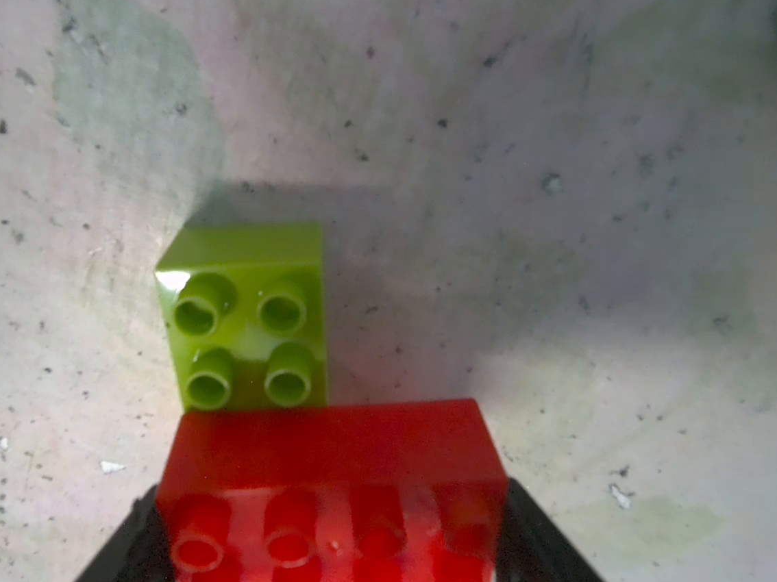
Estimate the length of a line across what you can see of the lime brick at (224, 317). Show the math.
Real size ≈ 2.9 cm
Edges: (164, 319), (323, 314)
Apparent size = √((323 − 164)² + (319 − 314)²) = 159 px
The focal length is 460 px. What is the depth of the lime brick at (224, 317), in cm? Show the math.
Depth = focal length × real size / apparent size = 460 × 2.9 / 159 = 8.4 cm
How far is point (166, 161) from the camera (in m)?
0.10
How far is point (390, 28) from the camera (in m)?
0.09
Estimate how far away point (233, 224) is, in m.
0.10
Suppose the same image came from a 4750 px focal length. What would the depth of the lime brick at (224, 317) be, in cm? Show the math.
Depth = focal length × real size / apparent size = 4750 × 2.9 / 159 = 86.6 cm
